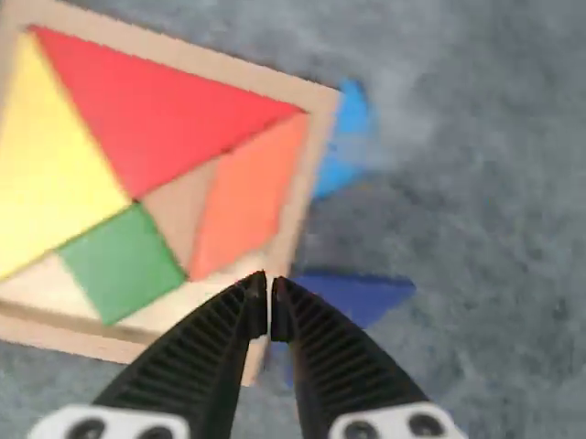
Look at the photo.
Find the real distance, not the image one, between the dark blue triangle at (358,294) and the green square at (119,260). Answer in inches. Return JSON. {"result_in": 3.7}
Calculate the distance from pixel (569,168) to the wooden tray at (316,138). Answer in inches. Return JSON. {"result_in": 4.2}
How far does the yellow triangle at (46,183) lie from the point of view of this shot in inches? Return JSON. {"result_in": 5.9}
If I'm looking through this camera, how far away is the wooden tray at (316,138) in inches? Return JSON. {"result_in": 6.1}
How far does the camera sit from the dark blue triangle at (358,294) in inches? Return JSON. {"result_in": 6.6}
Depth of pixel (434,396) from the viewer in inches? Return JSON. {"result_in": 7.2}
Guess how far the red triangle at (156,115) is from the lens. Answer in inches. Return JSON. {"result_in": 5.9}
